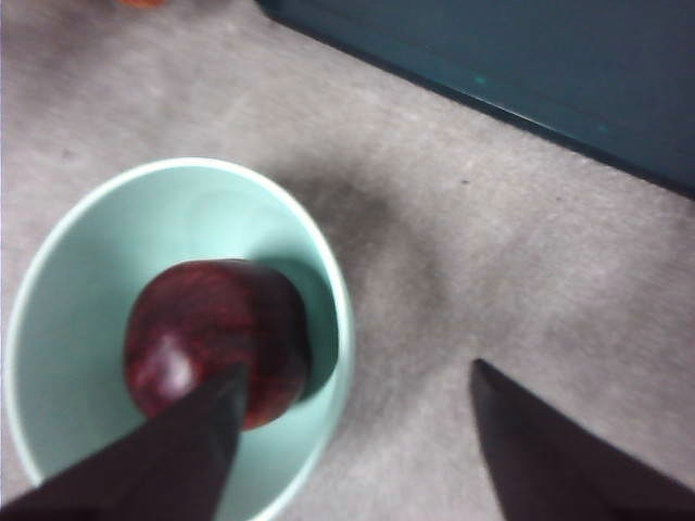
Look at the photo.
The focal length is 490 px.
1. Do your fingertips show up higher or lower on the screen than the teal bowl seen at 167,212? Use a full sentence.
The fingertips are lower in the image.
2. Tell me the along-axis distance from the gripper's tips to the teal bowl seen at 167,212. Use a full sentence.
Along the gripper's pointing direction, the teal bowl seen at 167,212 lies ahead of the fingertips by 66 millimetres.
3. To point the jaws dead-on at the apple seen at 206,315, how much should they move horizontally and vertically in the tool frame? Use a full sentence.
The planar move that aligns the end effector with the apple seen at 206,315 is 46 millimetres left and 2 millimetres up.
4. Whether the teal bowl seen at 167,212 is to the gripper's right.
no
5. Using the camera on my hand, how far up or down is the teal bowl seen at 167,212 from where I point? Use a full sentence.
In the eye-in-hand camera, the up/down gap between the gripper's aim and the teal bowl seen at 167,212 is 24 millimetres up.
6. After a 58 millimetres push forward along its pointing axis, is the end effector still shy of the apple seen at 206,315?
no
